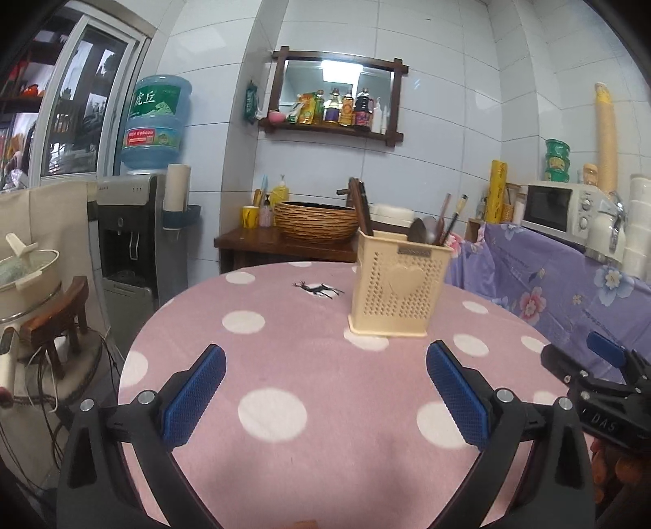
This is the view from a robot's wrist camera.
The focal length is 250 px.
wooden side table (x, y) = (285, 244)
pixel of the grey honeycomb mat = Grey honeycomb mat not visible.
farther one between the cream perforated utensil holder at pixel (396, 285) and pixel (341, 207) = Pixel (341, 207).
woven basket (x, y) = (315, 221)
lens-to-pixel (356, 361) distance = 32 centimetres.
